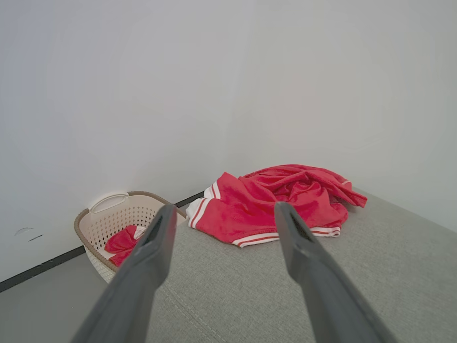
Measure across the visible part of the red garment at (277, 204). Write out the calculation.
Actual size: about 30.1 cm
Edges: (187, 215), (360, 194)
Size in the image = sqrt((360 - 187)^2 + (215 - 194)^2) = 174 px
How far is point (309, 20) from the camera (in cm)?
66.7
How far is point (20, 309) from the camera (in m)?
0.505
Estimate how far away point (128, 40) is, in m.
0.550
